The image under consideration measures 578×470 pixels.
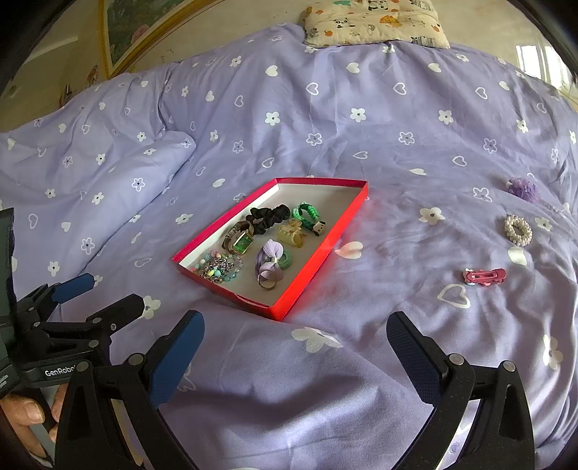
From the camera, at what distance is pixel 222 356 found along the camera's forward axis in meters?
0.16

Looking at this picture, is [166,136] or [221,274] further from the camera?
[166,136]

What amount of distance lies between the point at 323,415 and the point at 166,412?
144 millimetres

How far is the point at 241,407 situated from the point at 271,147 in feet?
1.95

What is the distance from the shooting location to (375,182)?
15.50 inches

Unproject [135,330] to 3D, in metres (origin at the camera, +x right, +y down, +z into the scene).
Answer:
(-0.203, 0.106, 0.219)

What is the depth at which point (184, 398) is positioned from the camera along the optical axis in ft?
0.49

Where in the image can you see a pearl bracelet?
(518, 230)

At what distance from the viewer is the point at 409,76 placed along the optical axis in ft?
1.33

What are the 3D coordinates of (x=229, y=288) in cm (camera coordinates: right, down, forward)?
(-8.0, 5.1, 27.0)

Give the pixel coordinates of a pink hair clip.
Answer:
[484,277]

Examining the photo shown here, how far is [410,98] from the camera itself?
431 mm

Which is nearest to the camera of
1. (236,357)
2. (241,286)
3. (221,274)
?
(236,357)

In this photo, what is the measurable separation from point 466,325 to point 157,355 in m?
0.22

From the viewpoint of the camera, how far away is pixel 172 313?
0.25 meters

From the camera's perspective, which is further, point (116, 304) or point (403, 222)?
point (403, 222)

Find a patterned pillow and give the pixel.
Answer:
(376, 21)

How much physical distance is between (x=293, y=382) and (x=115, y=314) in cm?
13.3

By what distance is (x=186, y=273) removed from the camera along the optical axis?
29.1cm

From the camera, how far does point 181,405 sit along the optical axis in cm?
14.3
